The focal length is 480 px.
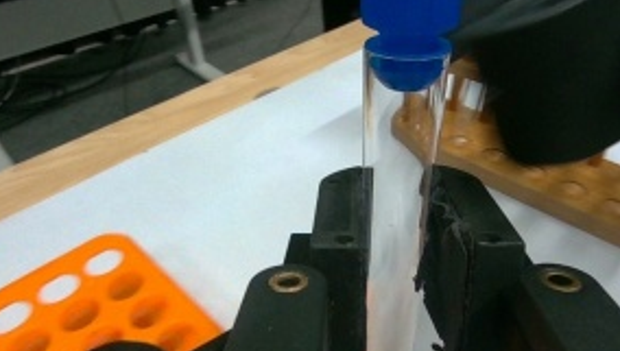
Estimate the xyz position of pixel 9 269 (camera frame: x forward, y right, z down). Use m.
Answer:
(0.312, -0.188, 0.059)

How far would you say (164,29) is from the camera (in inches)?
88.64

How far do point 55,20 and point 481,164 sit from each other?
1.570m

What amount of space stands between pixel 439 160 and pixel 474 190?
28.4 cm

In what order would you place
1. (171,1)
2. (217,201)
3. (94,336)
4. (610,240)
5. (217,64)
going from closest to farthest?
(94,336) → (610,240) → (217,201) → (171,1) → (217,64)

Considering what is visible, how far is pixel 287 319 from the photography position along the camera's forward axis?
6.3 centimetres

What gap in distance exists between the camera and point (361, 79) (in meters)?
0.481

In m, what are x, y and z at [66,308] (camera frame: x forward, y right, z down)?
(0.225, -0.111, 0.061)

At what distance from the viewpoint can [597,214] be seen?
290 mm

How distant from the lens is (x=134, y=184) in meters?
0.372

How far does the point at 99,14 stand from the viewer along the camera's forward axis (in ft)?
5.278

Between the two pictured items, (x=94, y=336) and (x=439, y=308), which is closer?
(x=439, y=308)

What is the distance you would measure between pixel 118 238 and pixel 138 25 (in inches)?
83.65

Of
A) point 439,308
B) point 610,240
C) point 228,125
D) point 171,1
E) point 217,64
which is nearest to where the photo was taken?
point 439,308

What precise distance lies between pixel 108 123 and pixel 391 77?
174.5 cm

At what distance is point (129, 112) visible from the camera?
170.5 centimetres

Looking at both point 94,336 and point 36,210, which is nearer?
point 94,336

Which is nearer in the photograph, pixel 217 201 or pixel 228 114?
pixel 217 201

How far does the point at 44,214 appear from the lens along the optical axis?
35.1 centimetres

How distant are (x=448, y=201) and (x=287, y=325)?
1.54 inches

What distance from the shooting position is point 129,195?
1.187 feet

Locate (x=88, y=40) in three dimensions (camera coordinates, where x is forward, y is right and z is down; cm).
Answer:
(208.1, -91.8, -56.3)

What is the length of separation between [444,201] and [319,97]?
0.381m
